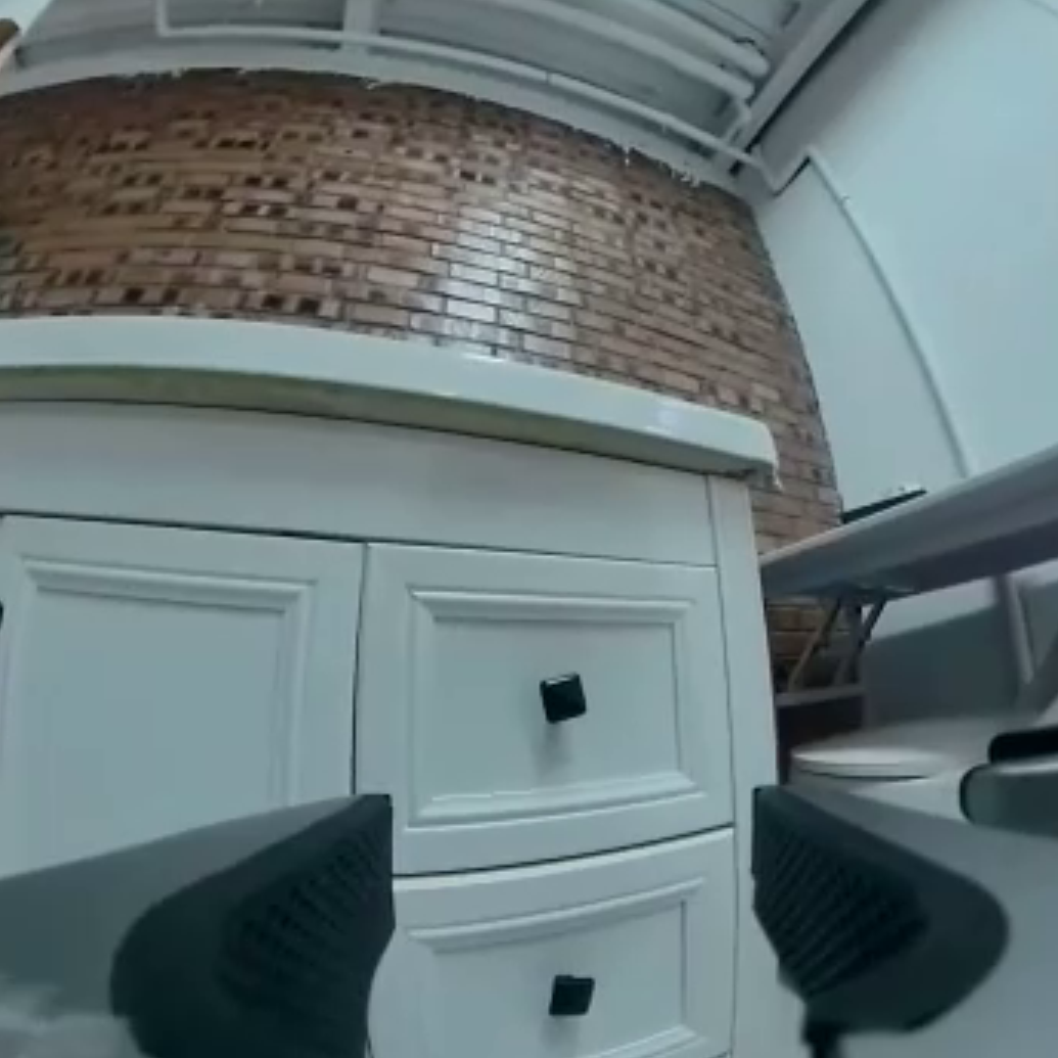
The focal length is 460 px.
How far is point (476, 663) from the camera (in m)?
0.31
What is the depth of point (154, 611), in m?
0.24
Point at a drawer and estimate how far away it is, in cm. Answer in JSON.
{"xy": [489, 786], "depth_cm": 28.7}
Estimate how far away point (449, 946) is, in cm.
24.1
